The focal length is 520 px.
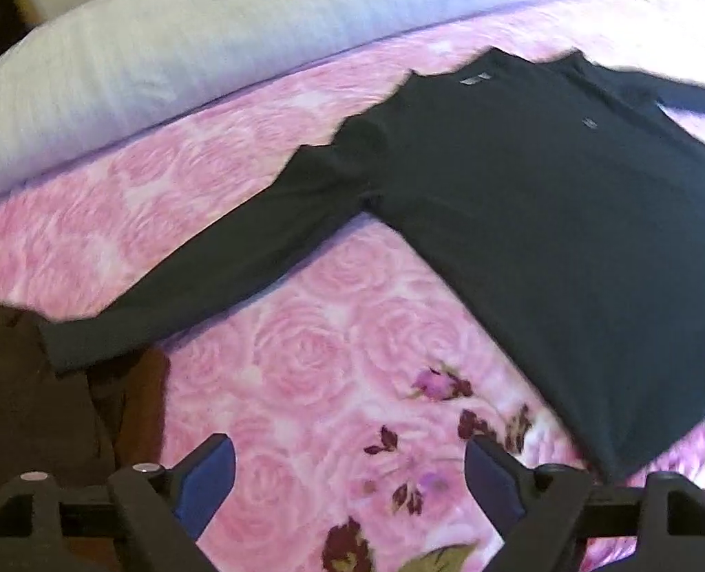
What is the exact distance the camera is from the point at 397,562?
0.334 meters

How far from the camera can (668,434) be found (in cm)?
35.5

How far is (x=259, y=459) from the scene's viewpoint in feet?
1.320

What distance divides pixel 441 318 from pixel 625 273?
0.646 feet

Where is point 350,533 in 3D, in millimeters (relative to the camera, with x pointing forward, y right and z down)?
(353, -2, 181)

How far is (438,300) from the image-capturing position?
479mm

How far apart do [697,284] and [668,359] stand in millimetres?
112

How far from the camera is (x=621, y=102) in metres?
0.652

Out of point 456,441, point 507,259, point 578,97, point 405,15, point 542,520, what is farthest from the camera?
point 405,15

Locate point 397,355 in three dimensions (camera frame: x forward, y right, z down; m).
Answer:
(0.447, 0.039, 0.060)

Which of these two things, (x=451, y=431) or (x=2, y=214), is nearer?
(x=451, y=431)

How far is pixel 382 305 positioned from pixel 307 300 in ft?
0.244

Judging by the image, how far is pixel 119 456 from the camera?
411 mm

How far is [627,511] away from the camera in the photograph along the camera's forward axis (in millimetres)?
81

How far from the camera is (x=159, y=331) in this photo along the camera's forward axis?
1.587 ft

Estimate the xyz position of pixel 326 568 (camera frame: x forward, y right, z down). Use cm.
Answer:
(33.7, -1.9, 20.3)

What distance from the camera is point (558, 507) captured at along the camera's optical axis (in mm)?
80

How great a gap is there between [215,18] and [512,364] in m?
0.733

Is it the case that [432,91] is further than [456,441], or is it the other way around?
[432,91]

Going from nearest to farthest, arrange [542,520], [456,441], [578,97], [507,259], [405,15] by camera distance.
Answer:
[542,520] < [456,441] < [507,259] < [578,97] < [405,15]

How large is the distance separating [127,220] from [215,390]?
0.325 m

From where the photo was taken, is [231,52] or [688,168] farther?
[231,52]

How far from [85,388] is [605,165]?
0.625m
